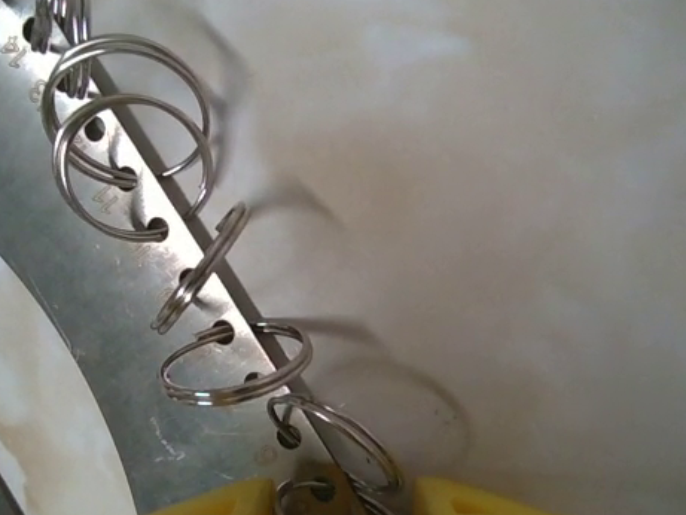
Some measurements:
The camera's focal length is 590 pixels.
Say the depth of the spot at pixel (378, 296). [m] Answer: 0.091m, roughly.
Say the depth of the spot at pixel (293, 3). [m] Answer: 0.090m, roughly.
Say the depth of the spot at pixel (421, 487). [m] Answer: 0.083m, roughly.
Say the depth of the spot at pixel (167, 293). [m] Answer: 0.099m, roughly.
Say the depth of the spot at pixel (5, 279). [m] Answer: 0.107m, roughly.
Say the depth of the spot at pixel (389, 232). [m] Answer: 0.089m, roughly.
